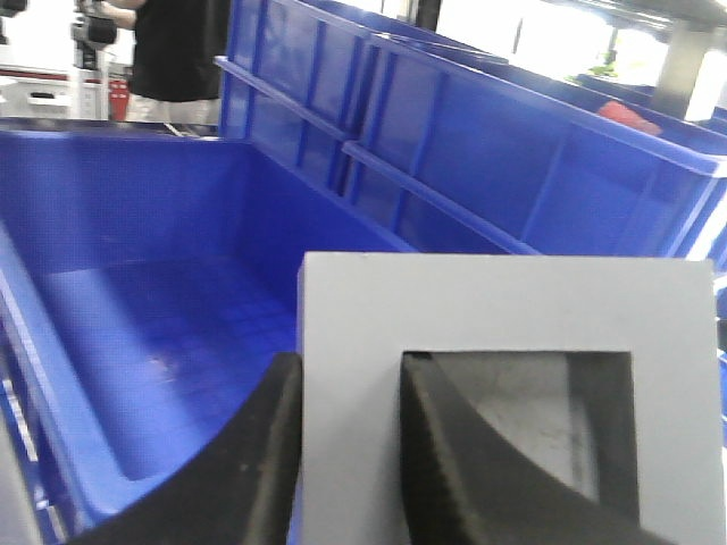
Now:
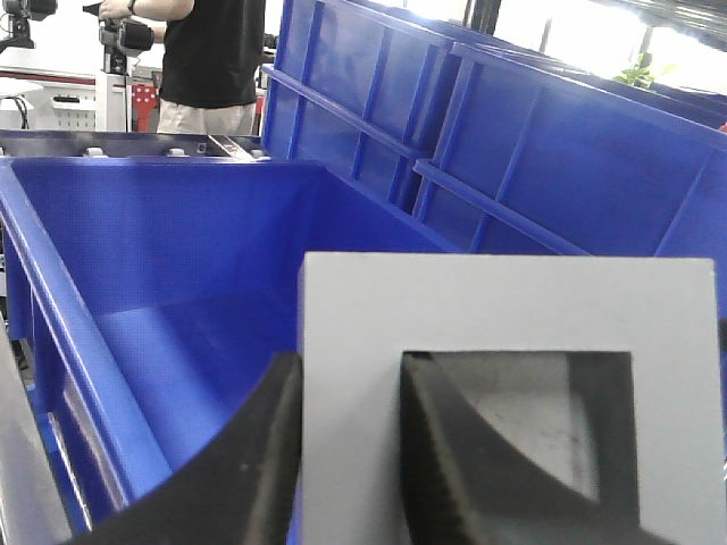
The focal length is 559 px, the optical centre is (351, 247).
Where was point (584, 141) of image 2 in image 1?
[478, 121]
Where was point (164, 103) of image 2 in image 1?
[132, 97]
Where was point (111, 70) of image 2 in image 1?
[83, 66]
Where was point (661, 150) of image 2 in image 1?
[535, 127]
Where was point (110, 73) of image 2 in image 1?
[82, 68]
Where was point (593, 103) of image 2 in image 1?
[487, 88]
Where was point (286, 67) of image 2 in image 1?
[238, 59]
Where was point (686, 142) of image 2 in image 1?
[553, 119]
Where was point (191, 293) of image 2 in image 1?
[133, 258]
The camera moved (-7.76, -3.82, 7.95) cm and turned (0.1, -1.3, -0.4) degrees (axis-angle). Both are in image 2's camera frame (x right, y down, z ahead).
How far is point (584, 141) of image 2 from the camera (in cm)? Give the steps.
Same point in image 1: (478, 121)
Lens distortion: small
With the camera's turn undone = (478, 121) rotated by (-0.1, 1.3, 0.4) degrees = (492, 122)
Parallax in x = 492 - 584 = -92 px
Pixels from centre = 492 - 351 = 141 px
Depth = (focal length * move right - pixels from centre * move ahead) / parallax = (559 * (-7.76) - 141 * 7.95) / (-92) = (-4337.84 - 1120.95) / (-92) = -5458.79 / (-92) = 59.3 cm
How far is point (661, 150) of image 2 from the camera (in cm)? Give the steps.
Same point in image 1: (535, 127)
Lens distortion: small
With the camera's turn undone = (535, 127) rotated by (-0.1, 1.3, 0.4) degrees = (550, 128)
Parallax in x = 550 - 661 = -111 px
Pixels from centre = 550 - 351 = 199 px
Depth = (focal length * move right - pixels from centre * move ahead) / parallax = (559 * (-7.76) - 199 * 7.95) / (-111) = (-4337.84 - 1582.05) / (-111) = -5919.89 / (-111) = 53.3 cm
